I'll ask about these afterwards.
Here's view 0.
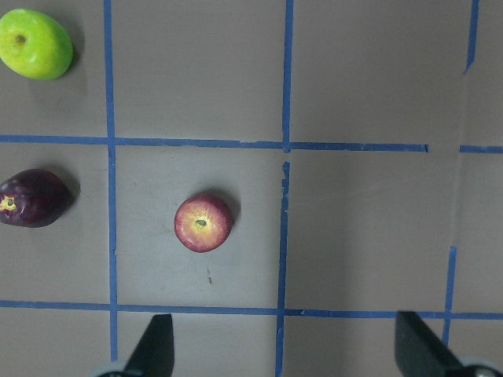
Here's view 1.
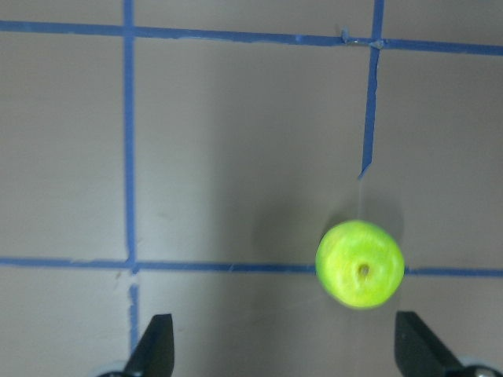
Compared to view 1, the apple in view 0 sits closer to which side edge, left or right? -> left
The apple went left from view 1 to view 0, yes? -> yes
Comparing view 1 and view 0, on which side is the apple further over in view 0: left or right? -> left
